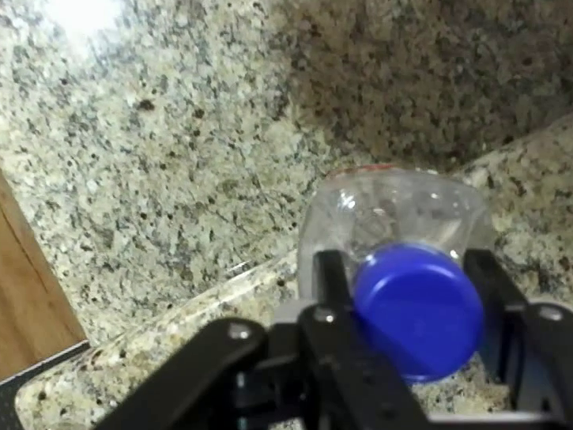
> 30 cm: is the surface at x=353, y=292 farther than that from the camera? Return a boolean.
False
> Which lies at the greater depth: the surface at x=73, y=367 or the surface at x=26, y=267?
The surface at x=26, y=267
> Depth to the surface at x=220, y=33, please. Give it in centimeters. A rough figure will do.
44 cm
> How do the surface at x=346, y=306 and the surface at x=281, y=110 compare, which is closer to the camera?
The surface at x=346, y=306
